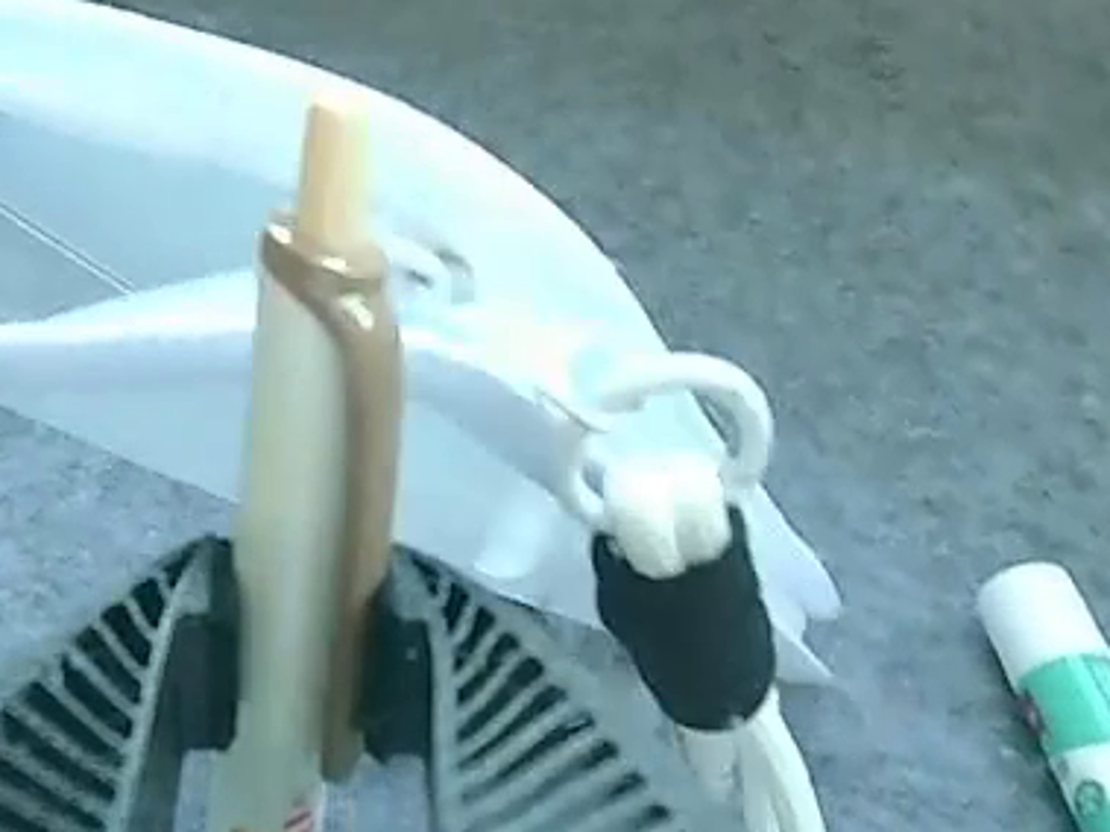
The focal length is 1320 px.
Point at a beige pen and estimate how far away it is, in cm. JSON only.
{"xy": [306, 502], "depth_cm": 12.2}
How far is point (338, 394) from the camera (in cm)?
11.8
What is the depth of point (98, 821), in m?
0.092
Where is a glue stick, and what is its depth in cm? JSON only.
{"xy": [1108, 777], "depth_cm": 24.8}
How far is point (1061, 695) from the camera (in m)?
0.262
